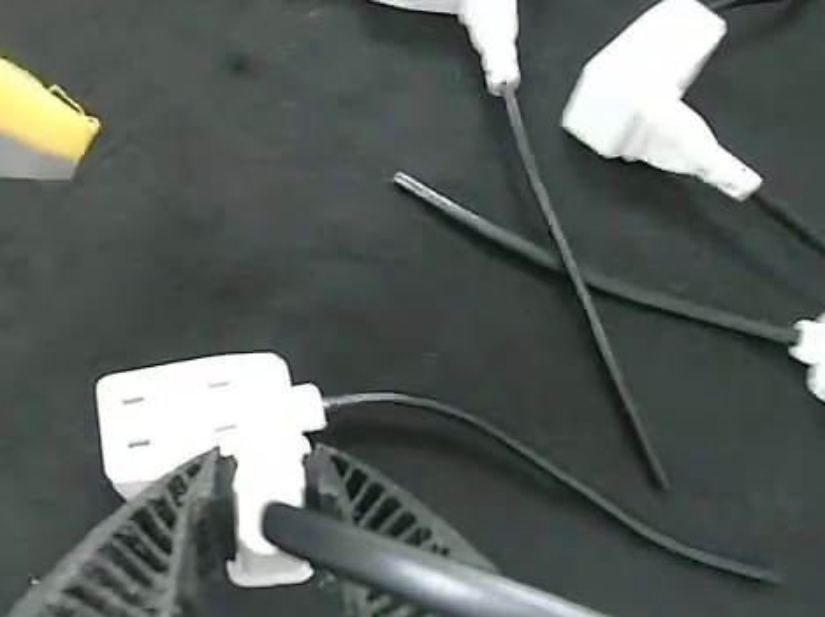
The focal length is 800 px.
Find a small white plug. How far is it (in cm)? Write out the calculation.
Pixel: (625, 111)
Edge pixels: (656, 166), (707, 9)
Size in pixels = sqrt((707 - 656)^2 + (166 - 9)^2) = 165 px
Physical size ≈ 5.3 cm
Depth = focal length * physical size / size in pixels = 800 * 5.3 / 165 = 25.7 cm
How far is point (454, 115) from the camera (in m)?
0.265
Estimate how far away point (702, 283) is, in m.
0.247
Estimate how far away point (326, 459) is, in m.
0.132
